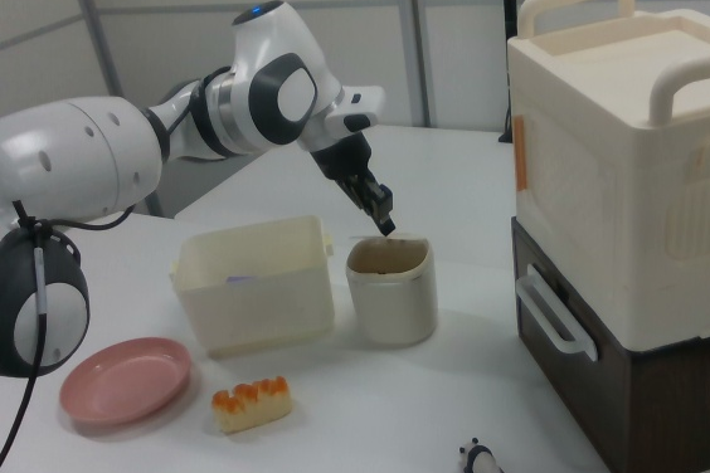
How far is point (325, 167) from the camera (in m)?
1.017
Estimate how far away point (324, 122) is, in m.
0.959
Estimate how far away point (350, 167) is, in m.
1.012
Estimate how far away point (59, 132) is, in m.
0.639
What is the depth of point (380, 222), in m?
1.101
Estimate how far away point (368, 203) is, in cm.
106.9
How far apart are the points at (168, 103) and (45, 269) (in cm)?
37.5
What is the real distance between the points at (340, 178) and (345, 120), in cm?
8.9
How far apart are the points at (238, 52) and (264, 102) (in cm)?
8.0
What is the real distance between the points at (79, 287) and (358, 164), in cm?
47.7
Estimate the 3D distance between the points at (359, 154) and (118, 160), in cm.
39.6
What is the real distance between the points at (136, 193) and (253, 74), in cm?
22.8
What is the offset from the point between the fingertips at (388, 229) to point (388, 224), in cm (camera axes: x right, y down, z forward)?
0.0, -0.5, -2.1
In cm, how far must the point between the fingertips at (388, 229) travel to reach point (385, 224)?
2.5
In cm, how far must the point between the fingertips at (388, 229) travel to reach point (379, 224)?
2.5
